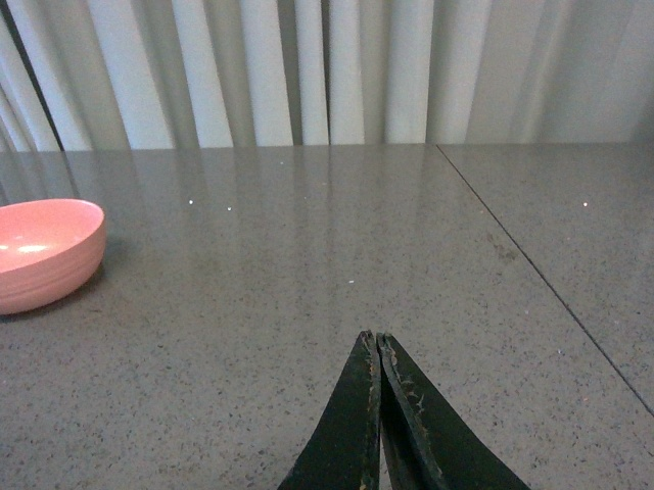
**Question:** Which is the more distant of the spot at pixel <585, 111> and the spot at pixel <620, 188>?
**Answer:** spot at pixel <585, 111>

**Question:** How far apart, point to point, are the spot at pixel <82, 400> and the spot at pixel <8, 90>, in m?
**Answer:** 0.659

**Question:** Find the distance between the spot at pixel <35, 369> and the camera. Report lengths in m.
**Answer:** 0.263

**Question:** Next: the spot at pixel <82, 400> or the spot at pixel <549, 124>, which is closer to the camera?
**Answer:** spot at pixel <82, 400>

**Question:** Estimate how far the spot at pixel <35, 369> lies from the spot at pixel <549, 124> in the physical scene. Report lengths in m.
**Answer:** 0.805

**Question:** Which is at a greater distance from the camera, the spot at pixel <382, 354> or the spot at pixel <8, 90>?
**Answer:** spot at pixel <8, 90>

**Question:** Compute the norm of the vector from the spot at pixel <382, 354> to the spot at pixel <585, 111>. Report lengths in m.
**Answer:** 0.800

